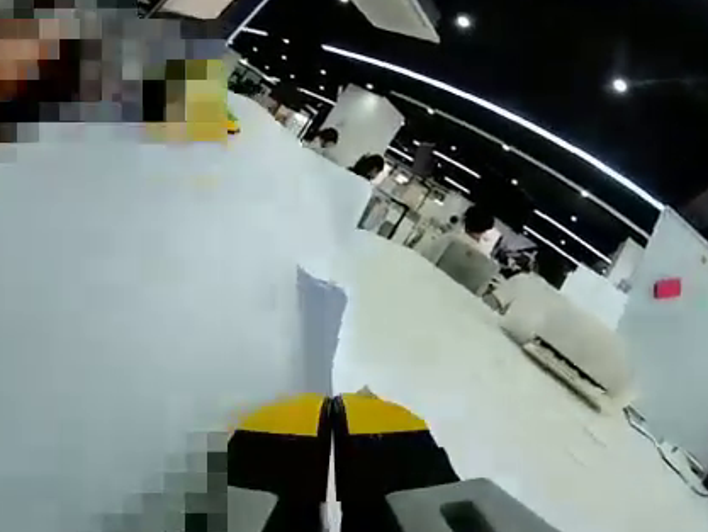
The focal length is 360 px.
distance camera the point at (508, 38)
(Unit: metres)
2.742 metres
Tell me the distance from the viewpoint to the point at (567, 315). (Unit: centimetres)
69.2 centimetres
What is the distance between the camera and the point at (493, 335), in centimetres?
65.2 centimetres
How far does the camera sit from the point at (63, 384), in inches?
3.4 inches
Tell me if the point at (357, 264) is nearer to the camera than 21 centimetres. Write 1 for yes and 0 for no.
0
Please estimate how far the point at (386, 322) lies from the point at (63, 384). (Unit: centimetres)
30.5 centimetres
